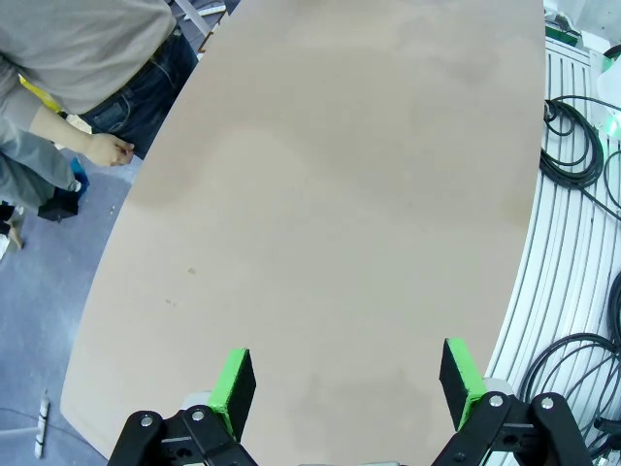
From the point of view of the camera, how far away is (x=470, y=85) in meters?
0.445

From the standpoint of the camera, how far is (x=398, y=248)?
417mm

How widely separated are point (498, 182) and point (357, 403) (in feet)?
1.075

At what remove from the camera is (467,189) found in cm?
41.3

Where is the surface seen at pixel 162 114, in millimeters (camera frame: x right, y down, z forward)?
(-353, -297, 761)

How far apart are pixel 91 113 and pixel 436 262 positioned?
74.9cm

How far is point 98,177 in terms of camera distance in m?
1.710

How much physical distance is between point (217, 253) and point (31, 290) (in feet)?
6.598

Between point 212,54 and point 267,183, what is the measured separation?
308 mm

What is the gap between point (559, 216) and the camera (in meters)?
0.503

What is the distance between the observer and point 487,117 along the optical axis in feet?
1.403

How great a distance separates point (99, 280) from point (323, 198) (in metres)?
0.393

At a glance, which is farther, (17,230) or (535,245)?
(17,230)

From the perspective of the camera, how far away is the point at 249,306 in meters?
0.442

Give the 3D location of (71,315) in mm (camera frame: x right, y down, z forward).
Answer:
(-1267, 415, 1541)

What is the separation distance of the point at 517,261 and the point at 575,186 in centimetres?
27.8

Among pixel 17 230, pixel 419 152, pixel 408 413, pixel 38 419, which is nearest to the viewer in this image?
pixel 408 413

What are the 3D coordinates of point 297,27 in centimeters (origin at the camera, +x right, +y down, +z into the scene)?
(-2.0, -37.0, 54.5)

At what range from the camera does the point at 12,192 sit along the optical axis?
4.651ft

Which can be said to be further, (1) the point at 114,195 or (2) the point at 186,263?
(1) the point at 114,195

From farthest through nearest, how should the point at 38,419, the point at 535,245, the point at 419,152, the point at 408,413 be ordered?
the point at 38,419
the point at 535,245
the point at 419,152
the point at 408,413

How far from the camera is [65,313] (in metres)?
1.553

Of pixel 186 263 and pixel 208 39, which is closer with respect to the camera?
pixel 186 263
